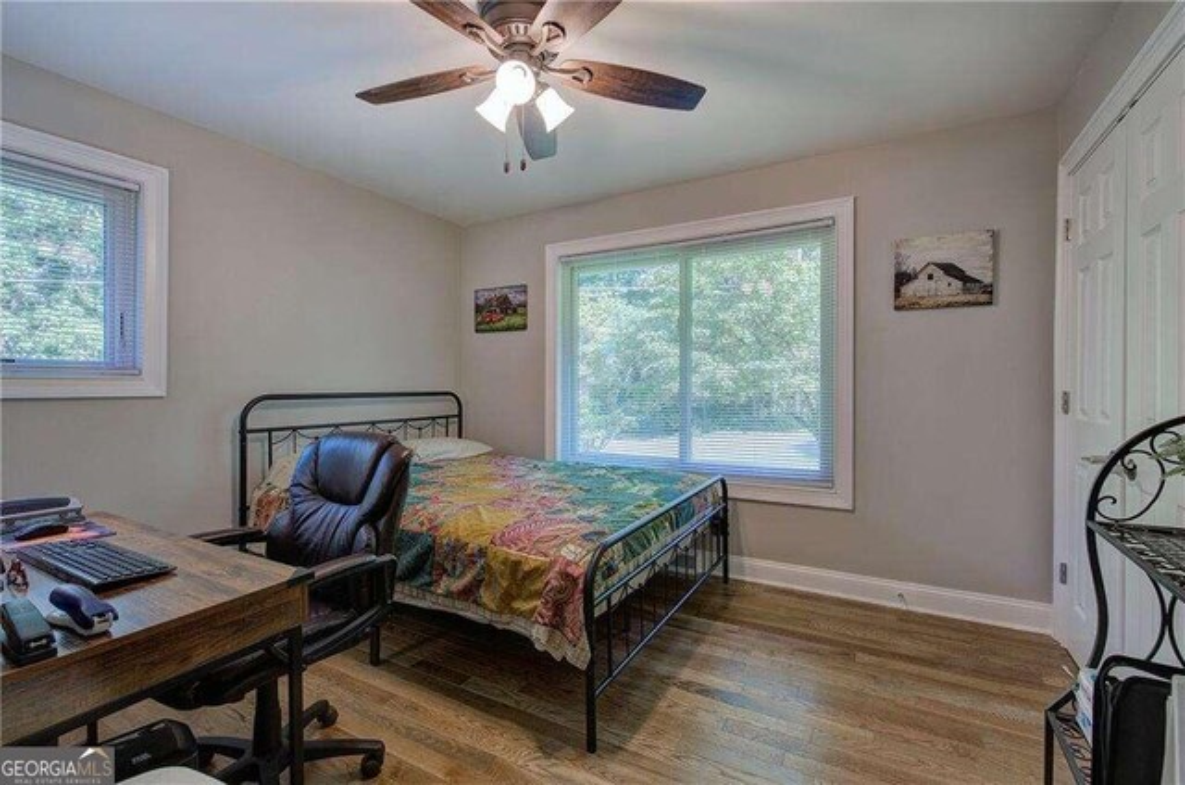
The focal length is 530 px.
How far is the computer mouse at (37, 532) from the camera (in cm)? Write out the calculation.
Edges: (13, 536), (68, 526)
Real span ≈ 15.6 cm
Apparent span = √((68 - 13)² + (536 - 526)²) = 56 px
Distance = focal length × real span / apparent span = 530 × 15.6 / 56 = 147.6 cm
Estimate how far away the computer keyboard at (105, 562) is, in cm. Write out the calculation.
Edges: (16, 552), (174, 569)
Real span ≈ 35.8 cm
Apparent span = √((174 - 16)² + (569 - 552)²) = 159 px
Distance = focal length × real span / apparent span = 530 × 35.8 / 159 = 119.3 cm
